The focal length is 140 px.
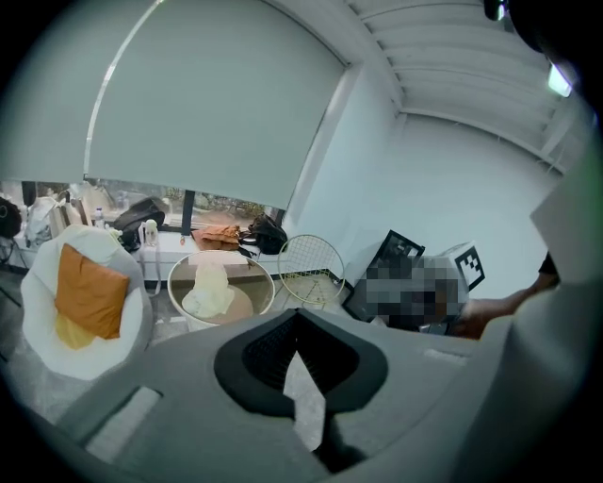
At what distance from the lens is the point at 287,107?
0.950 m

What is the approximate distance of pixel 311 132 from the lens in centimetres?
118.7

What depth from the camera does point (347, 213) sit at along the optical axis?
69.01 inches

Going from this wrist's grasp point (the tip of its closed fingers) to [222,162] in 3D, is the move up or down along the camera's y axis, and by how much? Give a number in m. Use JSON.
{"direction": "up", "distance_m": 0.629}

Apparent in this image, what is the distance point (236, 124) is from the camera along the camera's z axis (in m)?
0.834

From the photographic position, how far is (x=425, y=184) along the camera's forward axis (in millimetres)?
1351

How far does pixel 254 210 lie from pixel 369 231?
154.0 cm

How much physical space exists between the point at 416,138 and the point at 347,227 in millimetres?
1630

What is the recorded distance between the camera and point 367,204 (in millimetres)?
1883

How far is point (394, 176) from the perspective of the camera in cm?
162.1

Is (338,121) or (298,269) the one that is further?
(298,269)

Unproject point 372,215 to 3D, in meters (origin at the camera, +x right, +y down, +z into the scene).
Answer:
(1.024, -0.327, 1.835)

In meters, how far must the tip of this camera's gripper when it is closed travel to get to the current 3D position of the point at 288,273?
1.600

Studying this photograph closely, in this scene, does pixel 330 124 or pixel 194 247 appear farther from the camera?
pixel 330 124

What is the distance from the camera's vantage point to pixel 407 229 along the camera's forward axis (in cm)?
152.5

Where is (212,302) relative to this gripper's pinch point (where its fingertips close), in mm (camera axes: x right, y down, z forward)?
(-388, 226, 431)

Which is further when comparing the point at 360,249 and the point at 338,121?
the point at 360,249

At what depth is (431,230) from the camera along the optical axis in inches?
51.93

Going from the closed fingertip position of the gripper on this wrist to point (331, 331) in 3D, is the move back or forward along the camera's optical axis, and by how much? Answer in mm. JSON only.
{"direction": "back", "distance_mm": 38}

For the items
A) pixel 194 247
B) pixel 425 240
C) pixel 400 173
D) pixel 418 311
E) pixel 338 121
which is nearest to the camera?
pixel 418 311

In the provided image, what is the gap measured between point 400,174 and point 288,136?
4.970 feet

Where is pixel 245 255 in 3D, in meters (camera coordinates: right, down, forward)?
(-0.461, 0.139, 1.180)

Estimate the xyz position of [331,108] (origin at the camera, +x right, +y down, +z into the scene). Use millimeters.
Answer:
(330, -1340, 1131)

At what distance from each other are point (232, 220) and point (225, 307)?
111.5cm

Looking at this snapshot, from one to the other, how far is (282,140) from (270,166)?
0.255 m

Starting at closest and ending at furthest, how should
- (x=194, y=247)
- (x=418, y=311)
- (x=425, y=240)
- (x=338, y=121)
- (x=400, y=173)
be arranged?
1. (x=418, y=311)
2. (x=194, y=247)
3. (x=338, y=121)
4. (x=425, y=240)
5. (x=400, y=173)

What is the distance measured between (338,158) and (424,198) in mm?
1177
